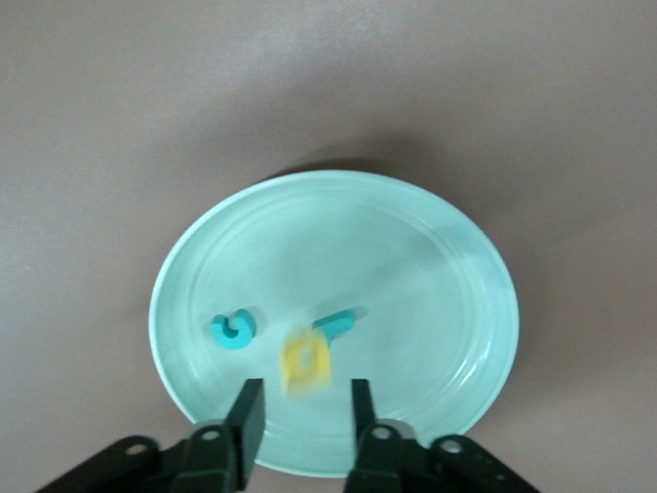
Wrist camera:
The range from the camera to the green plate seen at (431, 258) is 8 inches.
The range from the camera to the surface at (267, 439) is 10 inches.
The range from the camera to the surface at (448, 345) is 9 inches.
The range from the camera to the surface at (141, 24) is 7 inches.
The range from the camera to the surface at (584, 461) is 11 inches.
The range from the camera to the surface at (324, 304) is 9 inches.
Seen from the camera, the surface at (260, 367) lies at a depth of 10 inches.
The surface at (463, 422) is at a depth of 9 inches.
